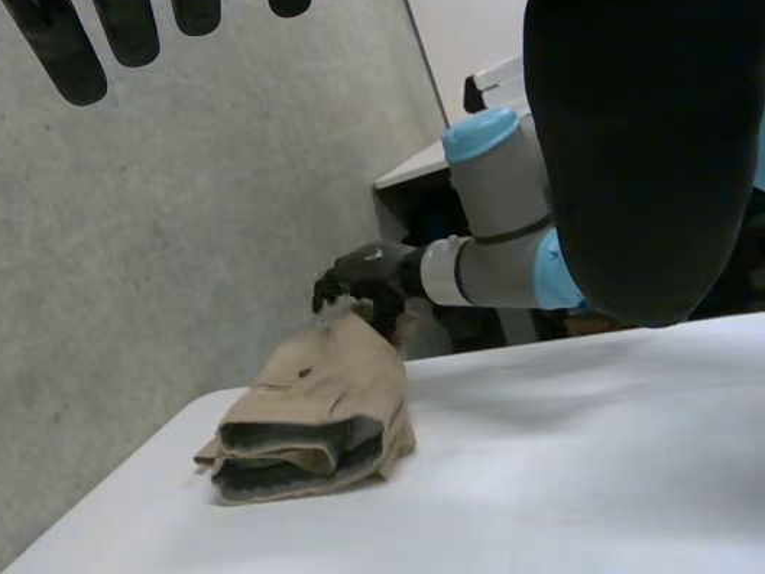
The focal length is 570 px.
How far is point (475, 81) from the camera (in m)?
1.862
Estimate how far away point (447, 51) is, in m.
2.535
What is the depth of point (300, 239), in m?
1.311
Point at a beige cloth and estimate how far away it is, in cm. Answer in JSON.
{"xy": [321, 422], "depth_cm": 51.1}
